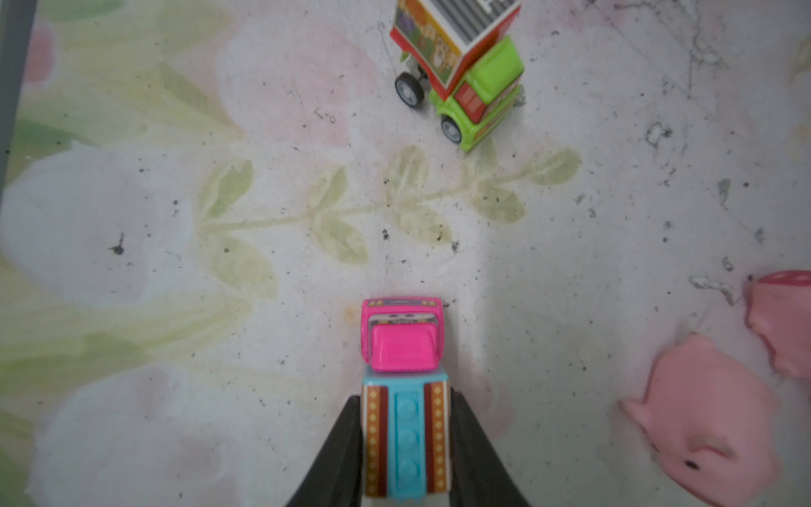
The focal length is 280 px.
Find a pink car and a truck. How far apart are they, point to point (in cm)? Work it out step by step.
Pink car: pixel (401, 323), depth ≈ 9.5 cm
Truck: pixel (460, 53), depth ≈ 8.5 cm
Difference in the image plane ≈ 8.0 cm
Depth difference = 9.5 - 8.5 = 1.0 cm
Distance = √(difference in the image plane² + depth difference²) = √(8.0² + 1.0²) = 8.1 cm
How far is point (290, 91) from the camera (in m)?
0.118
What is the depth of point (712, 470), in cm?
8.9
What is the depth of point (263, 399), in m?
0.107
